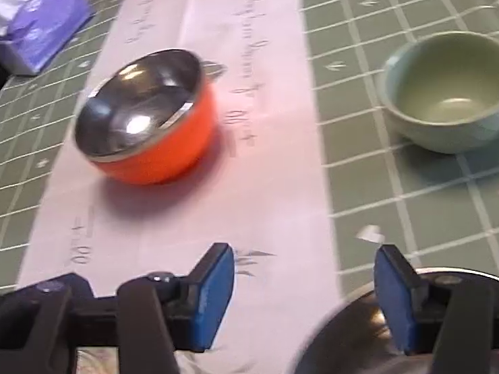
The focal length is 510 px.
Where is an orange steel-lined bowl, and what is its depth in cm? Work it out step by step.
Pixel: (131, 123)
Endpoints: (94, 164), (207, 79)
Size in pixels = √((207 - 94)² + (164 - 79)²) = 141 px
Physical size ≈ 11.2 cm
Depth = focal length × physical size / size in pixels = 510 × 11.2 / 141 = 40.5 cm
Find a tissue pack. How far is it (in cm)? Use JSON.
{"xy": [42, 26], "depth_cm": 70.0}
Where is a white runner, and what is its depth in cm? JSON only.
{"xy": [259, 197], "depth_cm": 38.6}
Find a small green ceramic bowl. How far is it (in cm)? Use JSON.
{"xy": [450, 87], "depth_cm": 37.7}
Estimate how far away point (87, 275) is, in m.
0.382
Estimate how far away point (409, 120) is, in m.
0.317
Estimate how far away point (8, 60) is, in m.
0.712
